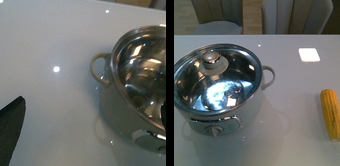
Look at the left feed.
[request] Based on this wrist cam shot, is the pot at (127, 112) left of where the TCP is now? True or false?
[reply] False
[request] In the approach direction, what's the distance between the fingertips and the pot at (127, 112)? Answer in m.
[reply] 0.127 metres
